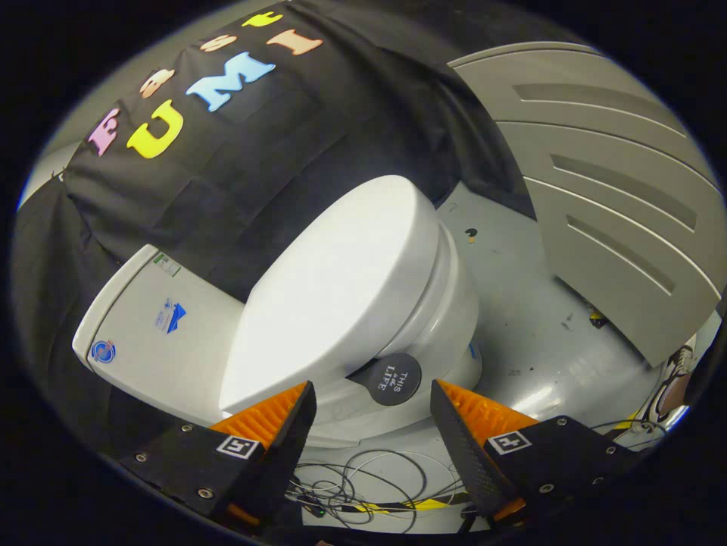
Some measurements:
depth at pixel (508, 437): 6.0 centimeters.
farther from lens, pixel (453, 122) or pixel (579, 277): Pixel (453, 122).
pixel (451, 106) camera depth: 72.2 centimeters.
